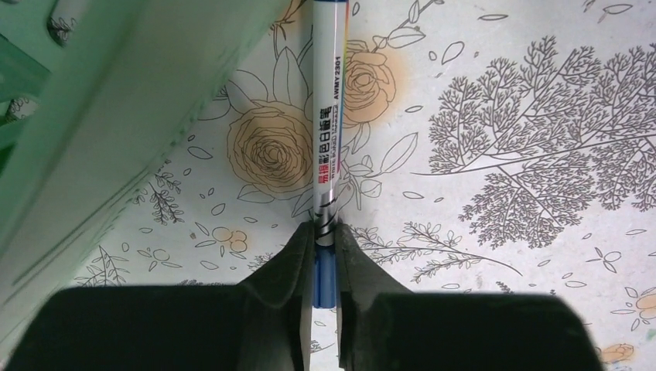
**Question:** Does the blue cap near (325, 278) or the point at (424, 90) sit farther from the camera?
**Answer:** blue cap near (325, 278)

